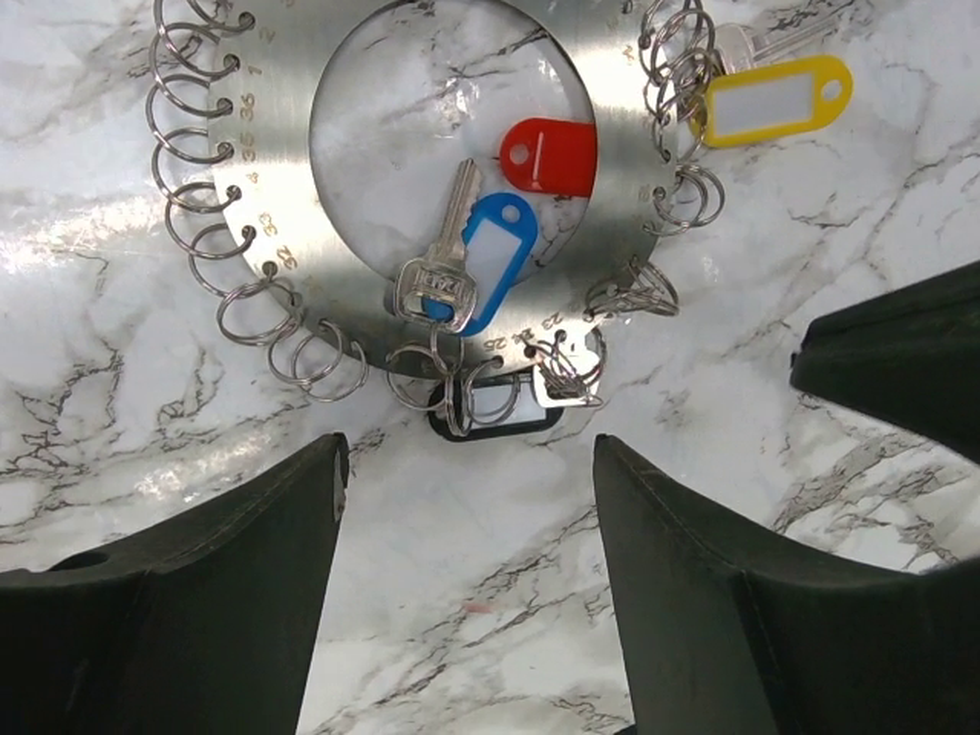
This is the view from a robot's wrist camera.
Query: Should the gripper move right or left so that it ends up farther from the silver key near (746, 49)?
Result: left
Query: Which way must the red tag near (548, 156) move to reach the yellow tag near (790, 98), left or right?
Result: right
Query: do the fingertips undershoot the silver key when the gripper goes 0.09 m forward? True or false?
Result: true
